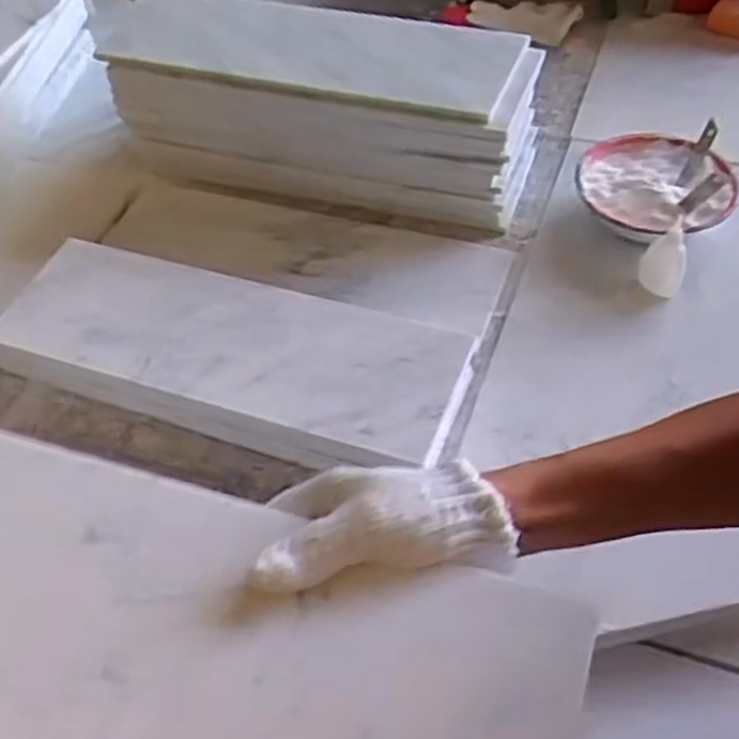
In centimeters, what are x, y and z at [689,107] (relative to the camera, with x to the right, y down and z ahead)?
(39.1, -32.1, 102.2)

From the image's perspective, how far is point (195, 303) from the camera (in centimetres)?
80.7

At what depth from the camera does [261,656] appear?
0.37 m

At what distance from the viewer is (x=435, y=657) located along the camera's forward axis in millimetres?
365

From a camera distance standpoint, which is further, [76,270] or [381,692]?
[76,270]

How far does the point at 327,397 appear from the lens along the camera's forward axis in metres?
0.73

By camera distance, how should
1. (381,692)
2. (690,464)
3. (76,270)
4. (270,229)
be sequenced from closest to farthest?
1. (381,692)
2. (690,464)
3. (76,270)
4. (270,229)

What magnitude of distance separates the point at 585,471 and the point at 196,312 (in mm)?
487

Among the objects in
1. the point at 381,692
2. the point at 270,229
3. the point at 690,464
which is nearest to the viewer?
the point at 381,692

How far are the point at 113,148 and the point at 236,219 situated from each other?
0.21m

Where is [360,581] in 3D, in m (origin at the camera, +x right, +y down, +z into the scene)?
(-0.004, 0.099, 0.390)

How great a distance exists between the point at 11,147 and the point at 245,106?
1.091ft

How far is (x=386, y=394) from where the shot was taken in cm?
73.4

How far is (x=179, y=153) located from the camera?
985mm

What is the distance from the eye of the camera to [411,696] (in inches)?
13.93

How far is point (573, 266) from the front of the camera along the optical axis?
0.87m

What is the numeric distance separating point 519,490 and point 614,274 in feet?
1.68

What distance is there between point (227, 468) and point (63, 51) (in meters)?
0.68

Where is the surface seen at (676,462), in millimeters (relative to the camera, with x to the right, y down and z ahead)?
(152, 46, 411)

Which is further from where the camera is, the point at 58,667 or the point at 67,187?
the point at 67,187

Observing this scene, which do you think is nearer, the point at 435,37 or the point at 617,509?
the point at 617,509

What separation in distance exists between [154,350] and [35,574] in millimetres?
384

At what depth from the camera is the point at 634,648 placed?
618 mm
